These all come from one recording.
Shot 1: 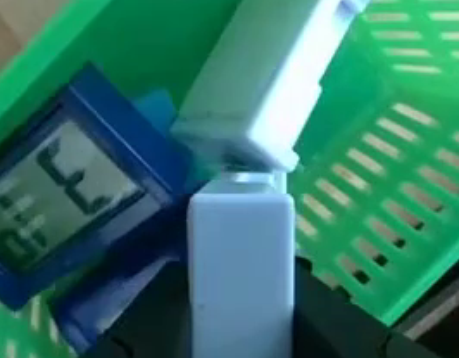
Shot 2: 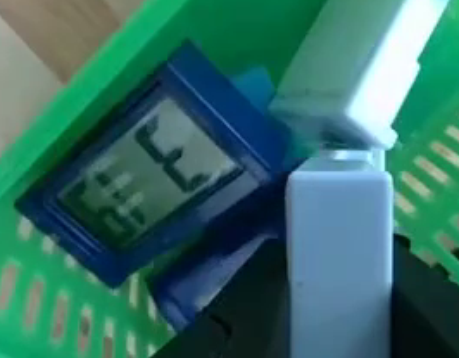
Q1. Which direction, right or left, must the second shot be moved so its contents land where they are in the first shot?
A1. left

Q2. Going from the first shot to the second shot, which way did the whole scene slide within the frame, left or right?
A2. right

